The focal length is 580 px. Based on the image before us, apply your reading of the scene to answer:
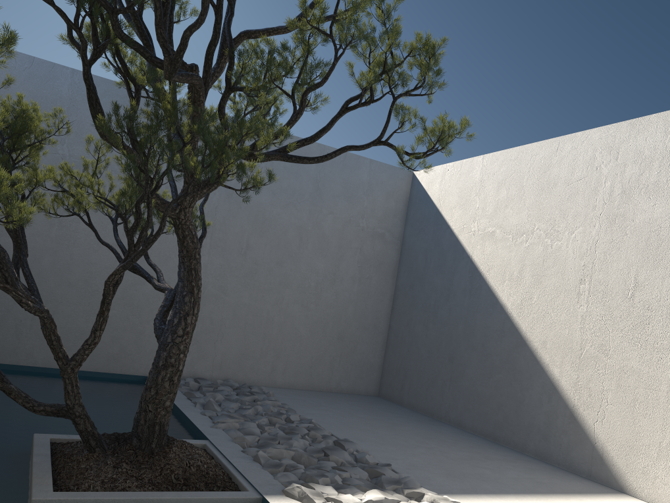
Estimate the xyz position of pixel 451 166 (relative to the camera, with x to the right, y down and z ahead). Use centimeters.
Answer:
(128, -94, 651)

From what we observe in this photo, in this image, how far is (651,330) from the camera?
4.05 metres

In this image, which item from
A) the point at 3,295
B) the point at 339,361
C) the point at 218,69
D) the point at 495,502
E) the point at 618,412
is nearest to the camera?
the point at 218,69

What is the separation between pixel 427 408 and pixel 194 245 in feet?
12.5

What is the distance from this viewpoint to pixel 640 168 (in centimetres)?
441

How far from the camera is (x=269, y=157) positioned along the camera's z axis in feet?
8.53

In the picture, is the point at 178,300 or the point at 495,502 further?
the point at 495,502

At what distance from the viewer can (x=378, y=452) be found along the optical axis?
4.02 meters

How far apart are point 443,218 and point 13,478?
4.89 m

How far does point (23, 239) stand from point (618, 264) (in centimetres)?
399

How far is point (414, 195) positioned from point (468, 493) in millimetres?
4253

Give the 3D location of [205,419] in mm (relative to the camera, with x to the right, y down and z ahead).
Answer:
(-954, 1233, 4213)

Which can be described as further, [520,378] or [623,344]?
[520,378]

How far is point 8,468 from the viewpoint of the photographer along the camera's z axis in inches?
107

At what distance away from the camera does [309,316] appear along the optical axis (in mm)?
6515

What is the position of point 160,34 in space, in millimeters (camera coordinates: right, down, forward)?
(-622, -772, 2142)

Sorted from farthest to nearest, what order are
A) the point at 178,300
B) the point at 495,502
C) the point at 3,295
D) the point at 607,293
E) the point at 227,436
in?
the point at 3,295 > the point at 607,293 > the point at 227,436 > the point at 495,502 > the point at 178,300

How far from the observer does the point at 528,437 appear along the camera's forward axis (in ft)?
15.7

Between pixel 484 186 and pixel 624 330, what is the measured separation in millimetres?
2196

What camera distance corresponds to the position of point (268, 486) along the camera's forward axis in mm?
2903

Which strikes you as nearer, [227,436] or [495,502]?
[495,502]

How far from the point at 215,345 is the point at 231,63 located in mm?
3943

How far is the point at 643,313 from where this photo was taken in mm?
4133
